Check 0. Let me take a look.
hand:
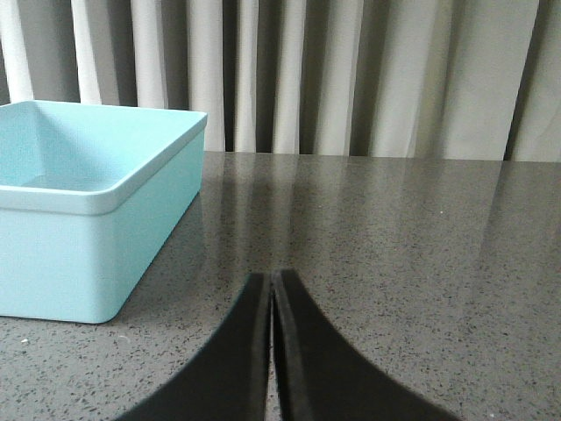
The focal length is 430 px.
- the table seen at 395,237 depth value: 466 millimetres
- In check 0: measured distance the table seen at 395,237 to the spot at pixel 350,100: 358 millimetres
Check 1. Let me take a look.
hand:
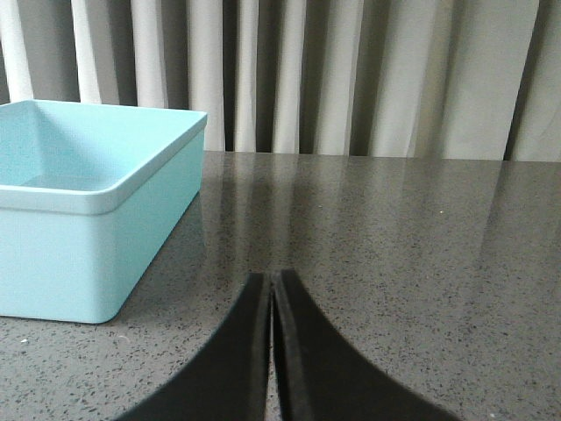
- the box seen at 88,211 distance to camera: 269 millimetres
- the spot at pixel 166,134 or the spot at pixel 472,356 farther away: the spot at pixel 166,134
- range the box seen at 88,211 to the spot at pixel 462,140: 709 millimetres
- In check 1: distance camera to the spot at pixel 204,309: 333 millimetres
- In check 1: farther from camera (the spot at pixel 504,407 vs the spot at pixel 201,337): the spot at pixel 201,337
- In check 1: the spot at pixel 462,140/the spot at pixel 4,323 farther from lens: the spot at pixel 462,140
